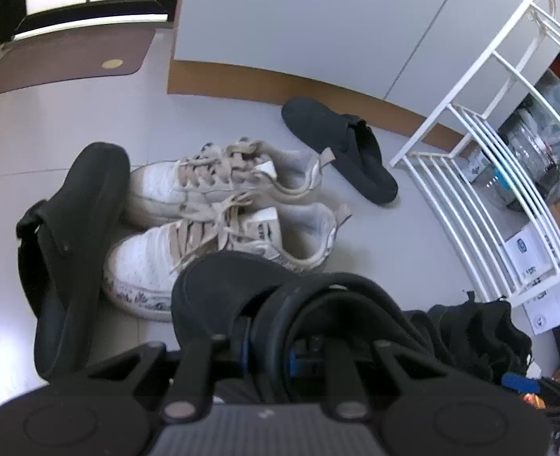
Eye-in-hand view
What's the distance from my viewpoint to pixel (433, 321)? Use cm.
34 cm
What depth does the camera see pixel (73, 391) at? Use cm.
5 cm
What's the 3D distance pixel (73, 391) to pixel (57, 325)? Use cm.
24 cm
